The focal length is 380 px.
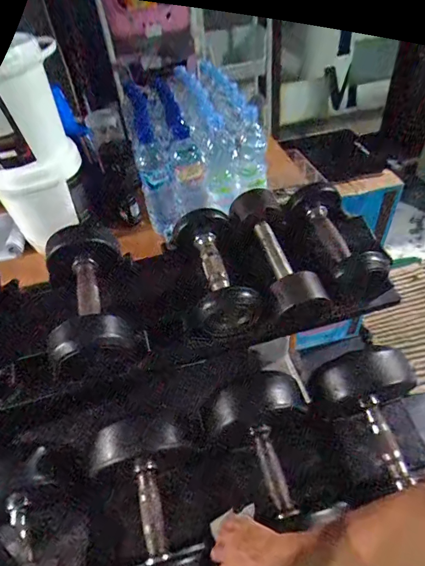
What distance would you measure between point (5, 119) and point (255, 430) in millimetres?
706

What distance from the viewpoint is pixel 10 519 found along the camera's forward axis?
62.0 cm

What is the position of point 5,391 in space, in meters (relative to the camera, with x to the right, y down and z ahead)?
(-0.335, 0.176, 0.609)

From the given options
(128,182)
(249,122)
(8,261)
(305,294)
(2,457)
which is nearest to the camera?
(305,294)

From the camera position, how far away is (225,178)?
2.725 ft

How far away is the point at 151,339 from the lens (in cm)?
61.9

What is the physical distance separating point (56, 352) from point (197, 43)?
1.945 meters

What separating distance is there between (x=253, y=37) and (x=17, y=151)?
2344 millimetres

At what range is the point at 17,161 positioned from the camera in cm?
71.5

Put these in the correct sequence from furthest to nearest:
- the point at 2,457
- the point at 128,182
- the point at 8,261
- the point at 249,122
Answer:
the point at 128,182 > the point at 8,261 > the point at 249,122 > the point at 2,457

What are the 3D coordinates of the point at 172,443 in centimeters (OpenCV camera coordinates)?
(-6.8, 27.4, 63.8)

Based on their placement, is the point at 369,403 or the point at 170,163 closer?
the point at 369,403

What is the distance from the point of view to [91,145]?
1.147 m

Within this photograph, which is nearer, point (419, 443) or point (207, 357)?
point (207, 357)

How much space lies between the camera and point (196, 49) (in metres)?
2.015

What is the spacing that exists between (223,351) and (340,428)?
28.4 cm

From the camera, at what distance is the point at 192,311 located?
59.8 cm

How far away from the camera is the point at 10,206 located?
817 mm

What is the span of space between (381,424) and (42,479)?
59.5 centimetres

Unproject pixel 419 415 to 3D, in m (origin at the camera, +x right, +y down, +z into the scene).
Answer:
(0.758, 0.485, 1.372)

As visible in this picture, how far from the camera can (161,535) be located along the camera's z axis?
60.1cm

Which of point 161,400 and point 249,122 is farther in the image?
point 249,122

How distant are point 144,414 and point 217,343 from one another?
0.177m
